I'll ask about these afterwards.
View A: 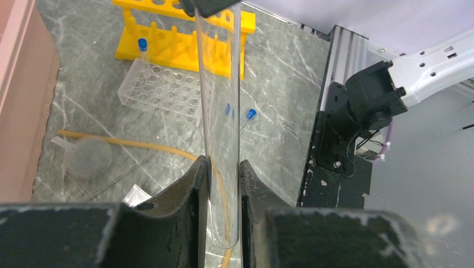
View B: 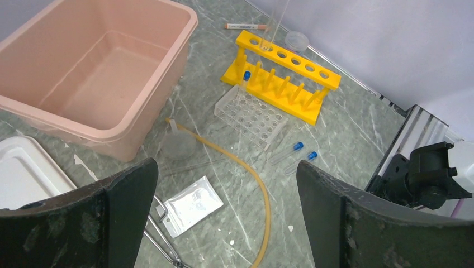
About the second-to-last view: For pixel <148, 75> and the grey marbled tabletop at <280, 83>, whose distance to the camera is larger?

The farther one is the grey marbled tabletop at <280, 83>.

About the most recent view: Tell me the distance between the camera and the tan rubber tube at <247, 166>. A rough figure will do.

Maybe 18 in.

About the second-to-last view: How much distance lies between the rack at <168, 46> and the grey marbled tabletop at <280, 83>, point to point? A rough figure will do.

Roughly 9 in in a straight line.

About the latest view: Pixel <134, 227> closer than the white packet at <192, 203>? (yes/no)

Yes

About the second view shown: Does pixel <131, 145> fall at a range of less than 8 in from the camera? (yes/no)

No

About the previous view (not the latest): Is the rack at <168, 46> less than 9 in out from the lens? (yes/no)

No

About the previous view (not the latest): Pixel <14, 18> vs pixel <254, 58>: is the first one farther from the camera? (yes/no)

No

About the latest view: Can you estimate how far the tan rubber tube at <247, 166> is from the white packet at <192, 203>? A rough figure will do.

They're about 5 in apart.

